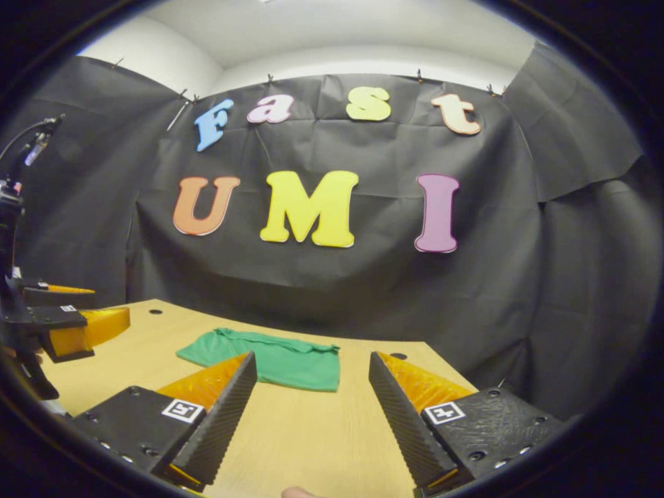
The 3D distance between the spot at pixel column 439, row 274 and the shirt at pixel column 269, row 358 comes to 614 millimetres.
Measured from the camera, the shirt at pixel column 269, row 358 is 520 millimetres away.
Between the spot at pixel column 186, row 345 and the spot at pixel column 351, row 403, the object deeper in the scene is the spot at pixel column 186, row 345.
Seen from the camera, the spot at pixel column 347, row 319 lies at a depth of 776 millimetres.
